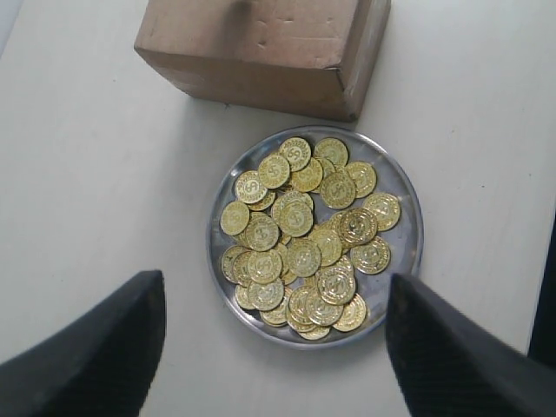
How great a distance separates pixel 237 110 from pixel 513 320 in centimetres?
31.5

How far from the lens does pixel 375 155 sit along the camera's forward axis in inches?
15.30

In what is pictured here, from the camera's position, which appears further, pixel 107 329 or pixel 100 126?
pixel 100 126

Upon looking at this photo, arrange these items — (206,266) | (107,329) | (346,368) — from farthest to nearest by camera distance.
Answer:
(206,266) > (346,368) > (107,329)

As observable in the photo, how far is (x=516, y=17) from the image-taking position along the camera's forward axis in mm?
381

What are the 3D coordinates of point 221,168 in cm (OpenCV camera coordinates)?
(-5.8, -2.2, 44.7)

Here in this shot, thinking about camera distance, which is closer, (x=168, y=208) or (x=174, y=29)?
(x=174, y=29)

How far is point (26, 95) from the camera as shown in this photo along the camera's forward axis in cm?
57.3

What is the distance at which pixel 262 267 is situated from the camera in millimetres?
397

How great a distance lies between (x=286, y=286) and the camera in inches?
15.35

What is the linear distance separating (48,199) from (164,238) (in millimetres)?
175

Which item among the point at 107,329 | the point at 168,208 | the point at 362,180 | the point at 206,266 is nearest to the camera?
the point at 107,329

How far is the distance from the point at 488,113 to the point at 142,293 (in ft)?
1.166

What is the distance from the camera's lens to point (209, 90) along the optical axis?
43.4 cm

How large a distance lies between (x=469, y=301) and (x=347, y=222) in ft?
0.379

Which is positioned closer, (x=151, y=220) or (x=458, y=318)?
(x=458, y=318)

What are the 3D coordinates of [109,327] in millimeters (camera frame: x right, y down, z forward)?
(-33, 27, 85)

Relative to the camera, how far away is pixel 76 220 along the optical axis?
0.497 metres

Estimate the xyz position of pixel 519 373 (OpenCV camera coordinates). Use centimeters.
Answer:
(4.1, 3.1, 7.2)

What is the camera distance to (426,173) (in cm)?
37.7

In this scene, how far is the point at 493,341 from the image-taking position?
0.084 metres

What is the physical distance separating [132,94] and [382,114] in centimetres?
29.5
